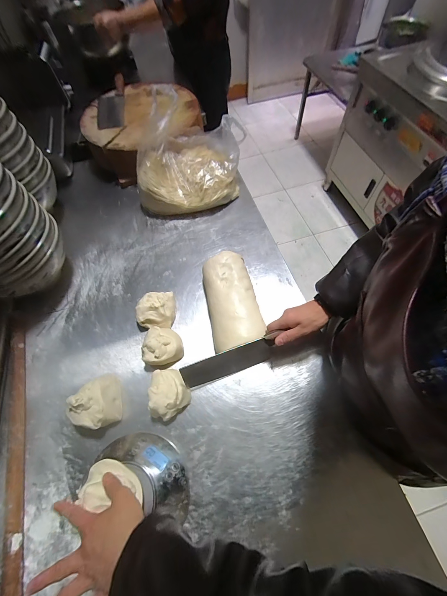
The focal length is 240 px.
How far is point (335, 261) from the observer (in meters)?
1.51

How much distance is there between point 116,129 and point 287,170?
5.140ft

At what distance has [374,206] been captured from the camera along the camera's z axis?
137.0 cm

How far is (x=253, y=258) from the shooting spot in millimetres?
657

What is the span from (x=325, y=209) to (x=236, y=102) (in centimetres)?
145.7

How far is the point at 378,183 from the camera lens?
1.31 m

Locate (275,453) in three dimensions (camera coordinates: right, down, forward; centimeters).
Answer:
(9.8, 29.4, 44.8)

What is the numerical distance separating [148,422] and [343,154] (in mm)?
1804

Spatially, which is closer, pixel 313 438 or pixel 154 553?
pixel 154 553

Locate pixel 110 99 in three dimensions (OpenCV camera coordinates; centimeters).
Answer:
(-39.4, -69.2, 82.6)

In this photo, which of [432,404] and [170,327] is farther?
[170,327]

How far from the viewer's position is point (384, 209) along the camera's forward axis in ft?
4.31

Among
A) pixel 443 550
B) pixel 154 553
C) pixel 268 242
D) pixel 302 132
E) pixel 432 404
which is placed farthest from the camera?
pixel 302 132

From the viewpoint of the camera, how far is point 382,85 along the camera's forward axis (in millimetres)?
1211

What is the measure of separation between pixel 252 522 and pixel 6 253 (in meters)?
0.66

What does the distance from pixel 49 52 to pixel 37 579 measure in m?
1.46

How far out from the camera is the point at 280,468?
43.6cm

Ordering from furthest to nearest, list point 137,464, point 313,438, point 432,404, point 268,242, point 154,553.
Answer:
point 268,242
point 313,438
point 137,464
point 154,553
point 432,404

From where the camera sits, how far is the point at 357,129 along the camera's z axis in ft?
4.37

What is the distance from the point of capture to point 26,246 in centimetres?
48.1

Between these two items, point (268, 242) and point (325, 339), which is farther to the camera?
point (268, 242)

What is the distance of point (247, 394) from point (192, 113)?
0.89 m

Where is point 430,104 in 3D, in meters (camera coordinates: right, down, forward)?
(0.934, -0.877, 1.069)
